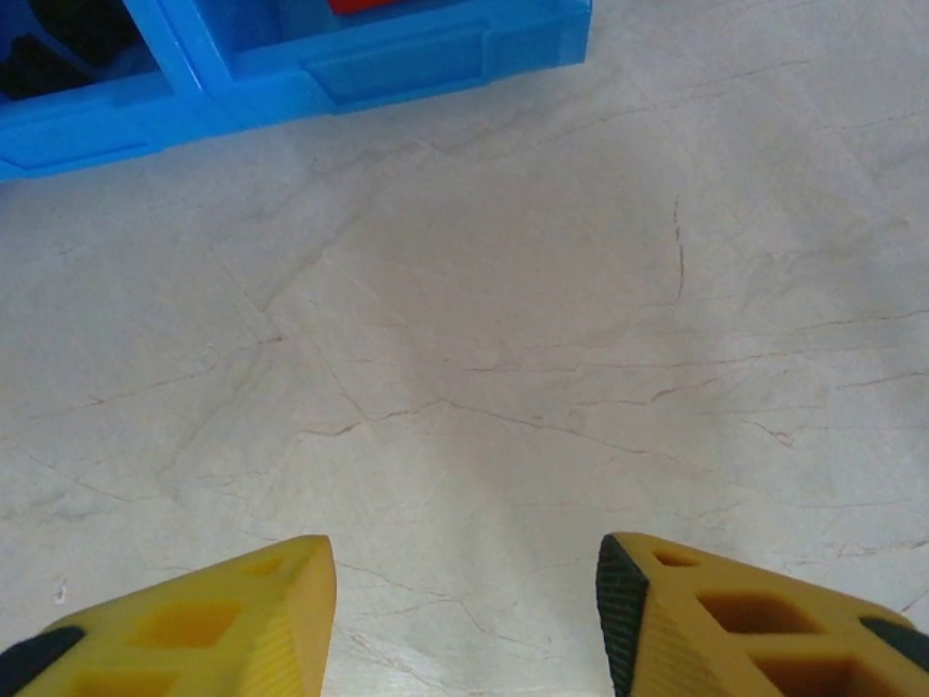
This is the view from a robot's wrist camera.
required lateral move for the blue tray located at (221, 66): left
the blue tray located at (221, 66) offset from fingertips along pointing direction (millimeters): 173
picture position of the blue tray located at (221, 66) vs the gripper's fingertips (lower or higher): higher
